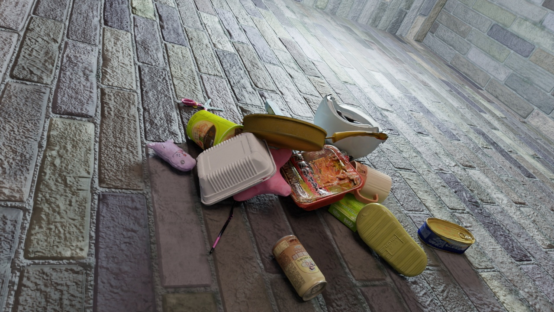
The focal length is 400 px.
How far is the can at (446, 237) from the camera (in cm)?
105.1
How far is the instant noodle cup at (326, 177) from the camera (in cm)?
97.4
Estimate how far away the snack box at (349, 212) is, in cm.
102.3
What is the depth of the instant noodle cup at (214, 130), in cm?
97.7
